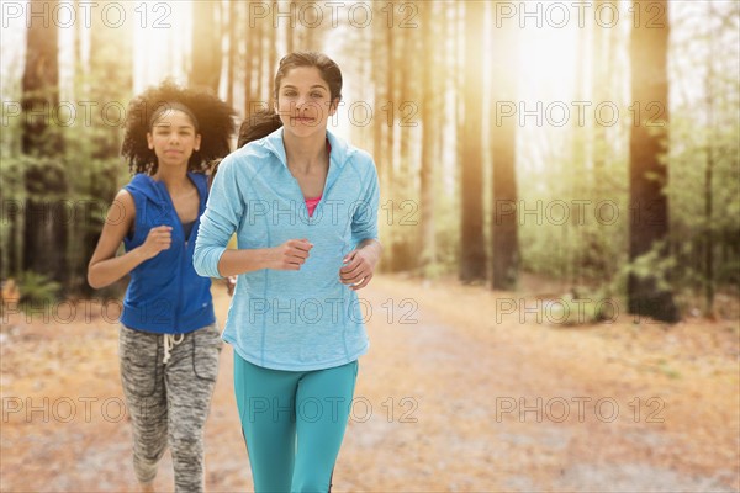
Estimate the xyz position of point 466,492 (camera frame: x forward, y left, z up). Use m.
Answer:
(4.73, -0.67, -1.71)

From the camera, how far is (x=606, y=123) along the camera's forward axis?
11.9m

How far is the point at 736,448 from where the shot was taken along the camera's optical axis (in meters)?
5.66

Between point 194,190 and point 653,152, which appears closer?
point 194,190

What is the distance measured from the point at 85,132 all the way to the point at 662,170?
10331mm

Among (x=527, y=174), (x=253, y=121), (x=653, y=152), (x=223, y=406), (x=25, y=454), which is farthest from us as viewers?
(x=527, y=174)

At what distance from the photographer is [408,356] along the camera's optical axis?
31.2 ft

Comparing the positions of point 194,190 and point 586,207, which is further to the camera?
point 586,207

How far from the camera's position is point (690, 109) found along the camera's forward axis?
11102mm

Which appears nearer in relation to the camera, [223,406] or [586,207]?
[223,406]

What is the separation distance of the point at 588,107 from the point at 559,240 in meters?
7.85

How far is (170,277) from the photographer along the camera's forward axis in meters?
3.70

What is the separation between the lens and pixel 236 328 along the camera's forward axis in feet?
9.11

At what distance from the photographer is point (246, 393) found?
273 centimetres

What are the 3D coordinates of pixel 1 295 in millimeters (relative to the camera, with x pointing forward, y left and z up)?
(11820, 6411, -848)

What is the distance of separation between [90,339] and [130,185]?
7144 millimetres

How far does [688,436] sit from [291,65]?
509 cm

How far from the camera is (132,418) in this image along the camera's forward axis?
12.6 ft

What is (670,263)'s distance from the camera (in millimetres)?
10969

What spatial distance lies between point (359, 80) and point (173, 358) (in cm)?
3204

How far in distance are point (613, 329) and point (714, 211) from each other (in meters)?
2.77

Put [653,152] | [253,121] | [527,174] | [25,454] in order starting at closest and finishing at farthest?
[253,121] < [25,454] < [653,152] < [527,174]

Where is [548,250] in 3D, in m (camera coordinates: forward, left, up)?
(21.89, -5.75, -0.14)
